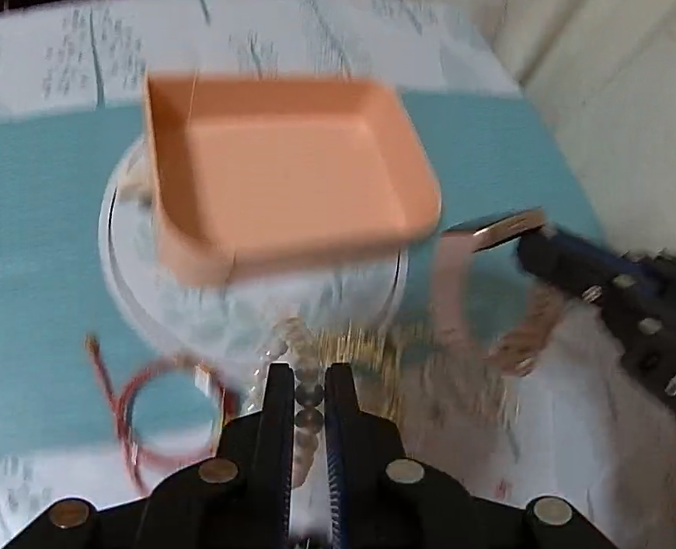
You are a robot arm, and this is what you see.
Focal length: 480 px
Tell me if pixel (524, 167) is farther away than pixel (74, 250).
Yes
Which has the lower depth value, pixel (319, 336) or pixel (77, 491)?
pixel (77, 491)
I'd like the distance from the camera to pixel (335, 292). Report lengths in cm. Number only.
30.1
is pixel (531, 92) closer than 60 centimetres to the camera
Yes
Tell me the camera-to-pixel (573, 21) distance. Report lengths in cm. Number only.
41.8
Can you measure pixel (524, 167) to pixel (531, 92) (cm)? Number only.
13.2
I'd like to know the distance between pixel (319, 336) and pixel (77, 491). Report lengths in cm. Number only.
16.6
